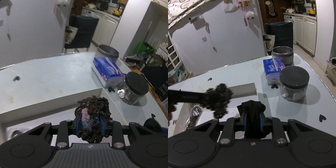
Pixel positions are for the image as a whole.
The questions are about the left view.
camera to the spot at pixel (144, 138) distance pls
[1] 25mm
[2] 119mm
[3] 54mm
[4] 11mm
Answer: [3] 54mm
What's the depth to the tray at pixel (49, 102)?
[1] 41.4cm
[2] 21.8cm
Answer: [2] 21.8cm
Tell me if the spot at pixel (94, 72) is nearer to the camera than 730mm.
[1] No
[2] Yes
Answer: [2] Yes
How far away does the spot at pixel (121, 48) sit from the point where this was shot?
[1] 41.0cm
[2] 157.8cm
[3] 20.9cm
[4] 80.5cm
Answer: [2] 157.8cm
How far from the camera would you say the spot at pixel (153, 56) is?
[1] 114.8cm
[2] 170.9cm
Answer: [1] 114.8cm
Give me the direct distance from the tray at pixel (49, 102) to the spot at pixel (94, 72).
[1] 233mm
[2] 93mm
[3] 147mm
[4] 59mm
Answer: [1] 233mm
